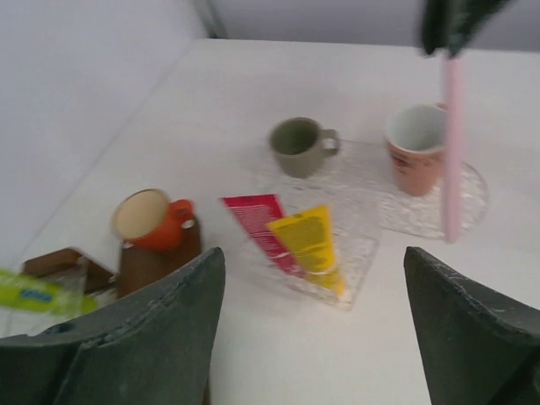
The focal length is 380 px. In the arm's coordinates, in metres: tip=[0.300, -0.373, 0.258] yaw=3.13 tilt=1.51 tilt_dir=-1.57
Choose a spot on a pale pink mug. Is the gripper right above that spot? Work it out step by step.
Pale pink mug: pixel (414, 127)
Spot straight below the gripper: (369, 385)
Gap right in the picture ≈ 0.075 m
Gap up in the picture ≈ 0.239 m
Picture right, in the arm's axes = (cos(yaw), sin(yaw)) = (cos(3.13), sin(3.13)) = (-1.000, 0.012)
Picture up, in the arm's axes = (-sin(yaw), cos(yaw)) = (-0.012, -1.000)
Move = gap right × picture right + gap up × picture up = 0.075 × (-1.000, 0.012) + 0.239 × (-0.012, -1.000) = (-0.078, -0.238) m
Goal = tip + move = (0.300, -0.373) + (-0.078, -0.238) = (0.222, -0.611) m
Distance to move = √((-0.078)² + (-0.238)²) = 0.250 m
Lined up (within 0.02 m)? 0.250 ≥ 0.02, so no
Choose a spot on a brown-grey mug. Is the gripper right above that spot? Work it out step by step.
Brown-grey mug: pixel (297, 136)
Spot straight below the gripper: (369, 385)
Gap right in the picture ≈ -0.062 m
Gap up in the picture ≈ 0.285 m
Picture right, in the arm's axes = (cos(yaw), sin(yaw)) = (cos(3.13), sin(3.13)) = (-1.000, 0.012)
Picture up, in the arm's axes = (-sin(yaw), cos(yaw)) = (-0.012, -1.000)
Move = gap right × picture right + gap up × picture up = -0.062 × (-1.000, 0.012) + 0.285 × (-0.012, -1.000) = (0.059, -0.286) m
Goal = tip + move = (0.300, -0.373) + (0.059, -0.286) = (0.359, -0.659) m
Distance to move = √(0.059² + (-0.286)²) = 0.292 m
Lined up (within 0.02 m)? 0.292 ≥ 0.02, so no
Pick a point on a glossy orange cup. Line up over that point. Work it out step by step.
Glossy orange cup: pixel (148, 219)
Spot straight below the gripper: (369, 385)
Gap right in the picture ≈ -0.220 m
Gap up in the picture ≈ 0.161 m
Picture right, in the arm's axes = (cos(yaw), sin(yaw)) = (cos(3.13), sin(3.13)) = (-1.000, 0.012)
Picture up, in the arm's axes = (-sin(yaw), cos(yaw)) = (-0.012, -1.000)
Move = gap right × picture right + gap up × picture up = -0.220 × (-1.000, 0.012) + 0.161 × (-0.012, -1.000) = (0.218, -0.164) m
Goal = tip + move = (0.300, -0.373) + (0.218, -0.164) = (0.518, -0.537) m
Distance to move = √(0.218² + (-0.164)²) = 0.273 m
Lined up to begin with (within 0.02 m)? 0.273 ≥ 0.02, so no
